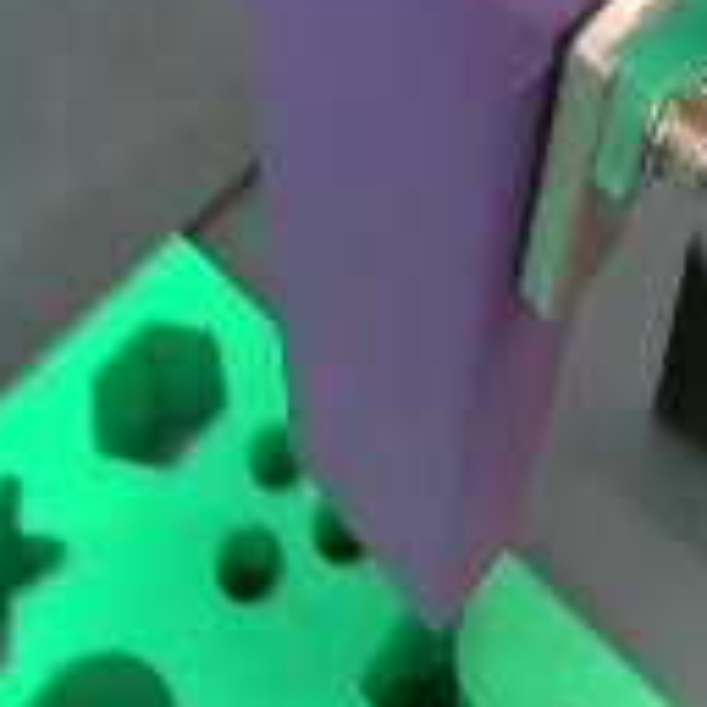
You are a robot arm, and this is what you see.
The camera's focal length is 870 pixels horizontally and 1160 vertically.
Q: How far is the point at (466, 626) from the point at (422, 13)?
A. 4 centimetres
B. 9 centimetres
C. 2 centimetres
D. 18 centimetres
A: D.
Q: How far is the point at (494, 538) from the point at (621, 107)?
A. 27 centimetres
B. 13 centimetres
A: B.
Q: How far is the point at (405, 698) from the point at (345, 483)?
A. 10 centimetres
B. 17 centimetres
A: A.
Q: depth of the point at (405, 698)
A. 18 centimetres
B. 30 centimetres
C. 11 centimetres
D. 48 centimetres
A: B.
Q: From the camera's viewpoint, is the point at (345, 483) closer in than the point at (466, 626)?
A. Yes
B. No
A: A.
